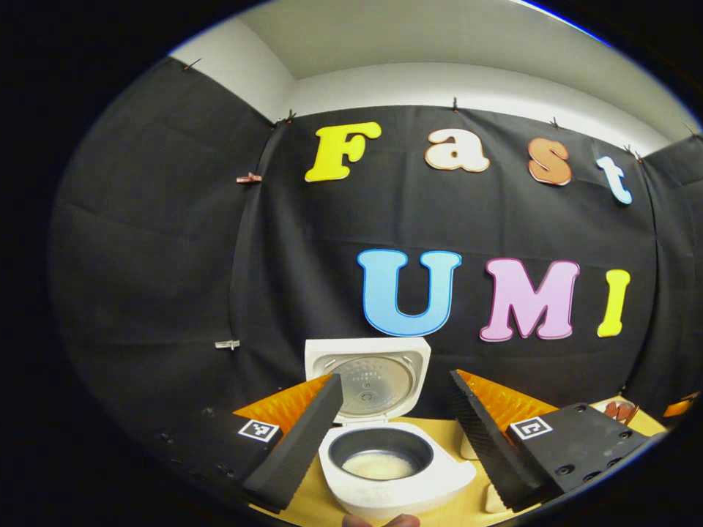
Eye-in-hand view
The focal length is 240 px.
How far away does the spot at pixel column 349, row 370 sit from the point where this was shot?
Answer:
It's about 381 millimetres away.
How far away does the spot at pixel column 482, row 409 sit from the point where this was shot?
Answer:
It's about 77 millimetres away.
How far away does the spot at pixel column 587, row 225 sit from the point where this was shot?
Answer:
It's about 491 millimetres away.
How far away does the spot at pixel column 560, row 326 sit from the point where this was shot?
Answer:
It's about 506 millimetres away.
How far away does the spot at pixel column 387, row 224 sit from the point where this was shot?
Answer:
It's about 739 millimetres away.
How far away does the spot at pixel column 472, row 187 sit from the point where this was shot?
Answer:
It's about 664 millimetres away.
